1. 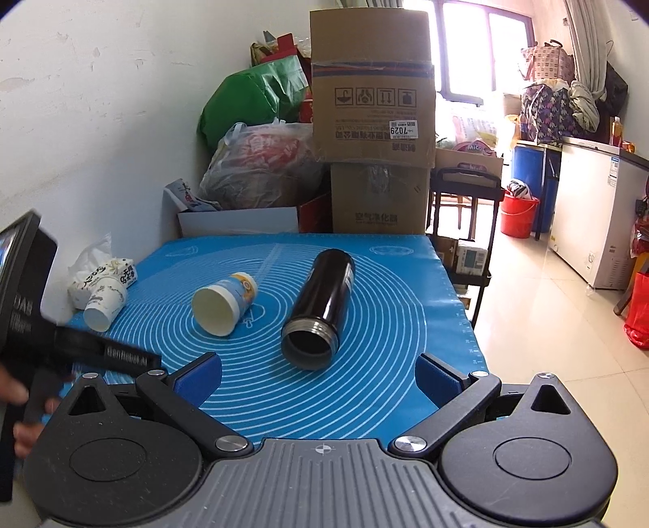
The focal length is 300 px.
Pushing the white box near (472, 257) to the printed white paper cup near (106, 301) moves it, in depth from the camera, closer
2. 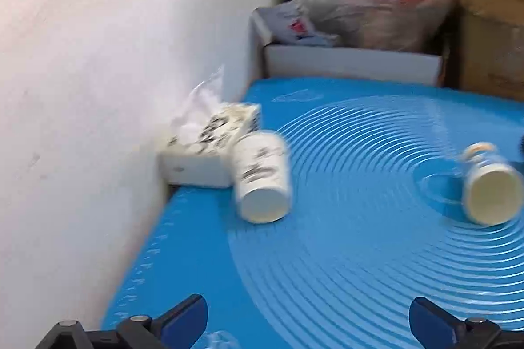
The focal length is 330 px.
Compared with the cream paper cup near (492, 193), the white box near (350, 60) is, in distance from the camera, farther.
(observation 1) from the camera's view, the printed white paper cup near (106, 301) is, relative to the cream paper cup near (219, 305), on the left.
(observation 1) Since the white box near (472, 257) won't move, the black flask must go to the right in the image to meet it.
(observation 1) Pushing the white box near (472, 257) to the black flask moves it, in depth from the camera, closer
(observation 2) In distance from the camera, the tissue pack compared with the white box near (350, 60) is closer.
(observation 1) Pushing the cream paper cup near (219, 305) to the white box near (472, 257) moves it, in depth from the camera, farther
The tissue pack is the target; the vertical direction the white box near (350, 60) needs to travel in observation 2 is down.
